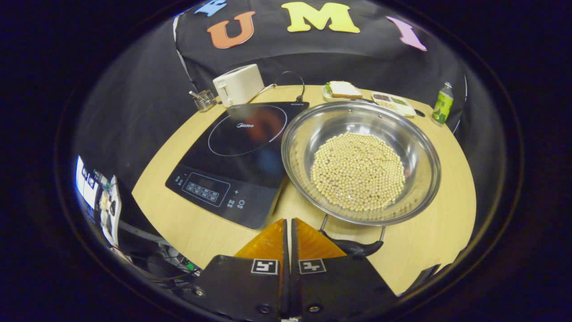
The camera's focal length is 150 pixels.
Of the toaster at 239,83 and the spot at 232,224, the camera is closer to the spot at 232,224.
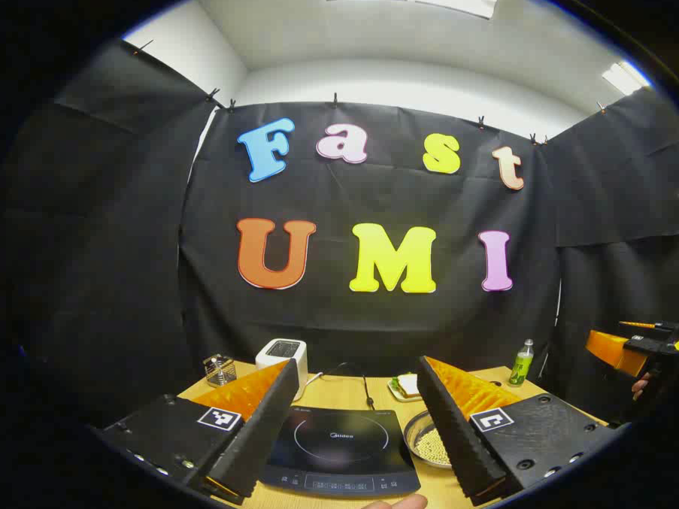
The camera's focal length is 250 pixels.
Of the spot at 339,376 and the spot at 315,122, the camera is closer to the spot at 339,376.
